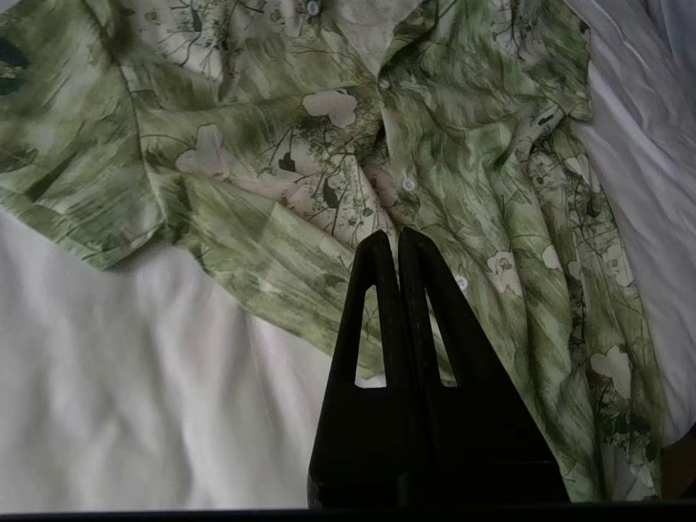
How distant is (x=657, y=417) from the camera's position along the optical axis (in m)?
0.44

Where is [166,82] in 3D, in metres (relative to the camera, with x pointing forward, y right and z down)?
(0.361, -0.140, -0.138)

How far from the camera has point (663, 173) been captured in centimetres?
57.2

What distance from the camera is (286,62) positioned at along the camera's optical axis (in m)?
0.42

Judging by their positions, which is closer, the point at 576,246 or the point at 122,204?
the point at 122,204

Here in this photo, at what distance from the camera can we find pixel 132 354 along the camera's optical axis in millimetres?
289

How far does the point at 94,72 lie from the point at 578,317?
453 millimetres

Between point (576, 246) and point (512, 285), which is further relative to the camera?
point (576, 246)

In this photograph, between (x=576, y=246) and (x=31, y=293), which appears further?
(x=576, y=246)

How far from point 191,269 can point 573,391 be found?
1.002 ft

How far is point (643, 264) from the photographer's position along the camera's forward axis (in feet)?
1.65

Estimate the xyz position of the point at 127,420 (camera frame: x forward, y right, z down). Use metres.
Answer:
(0.274, -0.130, 0.094)

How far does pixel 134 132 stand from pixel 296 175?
12.1 cm

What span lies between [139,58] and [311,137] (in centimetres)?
14.5

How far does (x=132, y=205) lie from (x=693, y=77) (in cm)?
80.6

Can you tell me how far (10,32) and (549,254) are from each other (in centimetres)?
45.3

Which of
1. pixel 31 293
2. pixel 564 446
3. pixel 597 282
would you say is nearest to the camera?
pixel 31 293

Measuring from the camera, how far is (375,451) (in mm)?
73

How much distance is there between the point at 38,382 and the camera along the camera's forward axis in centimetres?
26.2

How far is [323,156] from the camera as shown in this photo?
0.40 meters

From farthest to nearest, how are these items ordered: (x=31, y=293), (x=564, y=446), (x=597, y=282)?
1. (x=597, y=282)
2. (x=564, y=446)
3. (x=31, y=293)

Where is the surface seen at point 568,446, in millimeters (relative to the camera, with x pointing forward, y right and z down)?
(340, 163, 138)

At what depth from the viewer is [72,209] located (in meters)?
0.28
